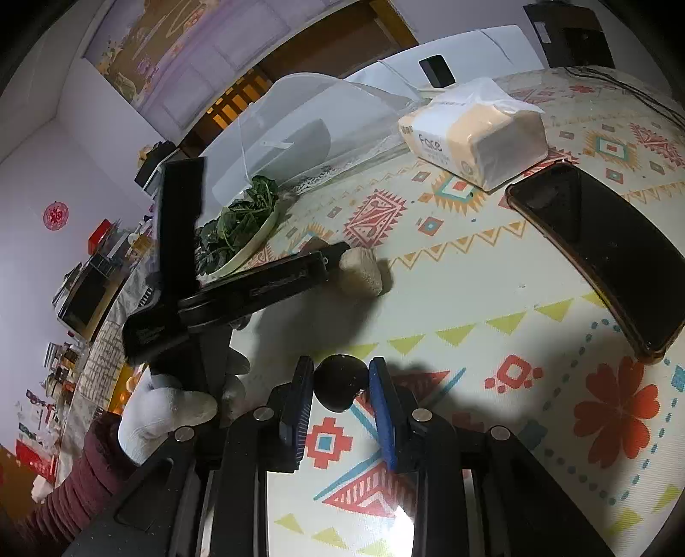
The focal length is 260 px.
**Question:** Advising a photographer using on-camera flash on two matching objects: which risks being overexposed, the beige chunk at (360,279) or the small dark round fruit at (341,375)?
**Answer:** the small dark round fruit

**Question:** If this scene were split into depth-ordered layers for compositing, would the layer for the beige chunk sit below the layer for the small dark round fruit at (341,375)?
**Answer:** yes

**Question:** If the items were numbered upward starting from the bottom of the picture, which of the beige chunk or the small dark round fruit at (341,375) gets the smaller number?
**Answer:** the small dark round fruit

